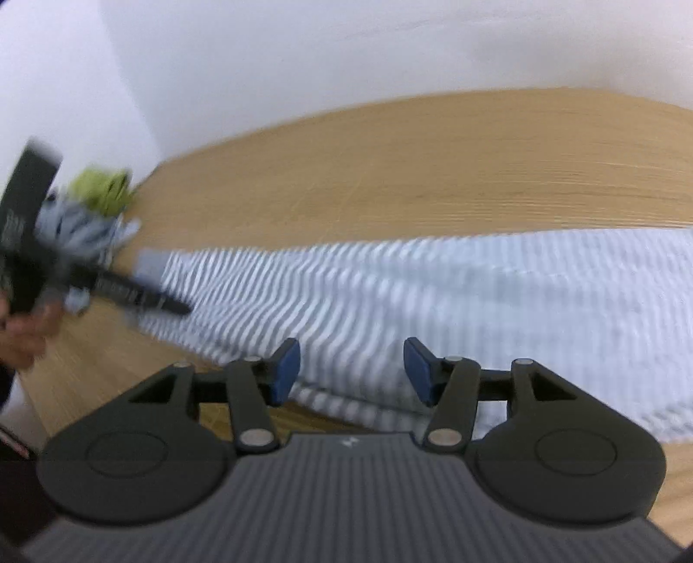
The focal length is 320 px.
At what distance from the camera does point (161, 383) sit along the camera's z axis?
8.2 centimetres

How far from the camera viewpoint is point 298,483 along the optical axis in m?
0.049

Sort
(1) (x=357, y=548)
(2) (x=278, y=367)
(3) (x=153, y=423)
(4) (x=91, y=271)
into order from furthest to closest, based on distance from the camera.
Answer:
(4) (x=91, y=271), (2) (x=278, y=367), (3) (x=153, y=423), (1) (x=357, y=548)

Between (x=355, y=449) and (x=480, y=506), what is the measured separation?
27 mm

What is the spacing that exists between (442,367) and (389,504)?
0.214 ft

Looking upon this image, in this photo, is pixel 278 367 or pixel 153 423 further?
pixel 278 367

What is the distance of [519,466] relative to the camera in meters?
0.049

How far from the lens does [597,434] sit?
5.2 centimetres

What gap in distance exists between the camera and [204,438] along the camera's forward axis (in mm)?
57

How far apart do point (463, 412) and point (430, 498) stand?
0.100 ft

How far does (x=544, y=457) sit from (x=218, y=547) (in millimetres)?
60

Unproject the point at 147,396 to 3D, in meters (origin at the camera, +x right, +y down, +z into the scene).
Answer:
(-0.059, 0.028, 0.076)

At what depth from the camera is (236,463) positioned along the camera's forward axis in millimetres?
53

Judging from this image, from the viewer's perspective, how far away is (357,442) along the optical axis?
0.196ft

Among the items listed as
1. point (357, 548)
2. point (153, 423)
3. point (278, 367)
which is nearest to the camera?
point (357, 548)

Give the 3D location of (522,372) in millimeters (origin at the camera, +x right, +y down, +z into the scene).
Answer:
(52, 23, 88)

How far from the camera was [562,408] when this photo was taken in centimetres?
6.3

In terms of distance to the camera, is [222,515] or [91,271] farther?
[91,271]

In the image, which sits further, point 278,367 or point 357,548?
point 278,367

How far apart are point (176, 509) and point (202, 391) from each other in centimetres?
5.7

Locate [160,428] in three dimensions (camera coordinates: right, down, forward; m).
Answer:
(-0.043, 0.029, 0.058)

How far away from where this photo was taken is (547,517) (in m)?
0.036
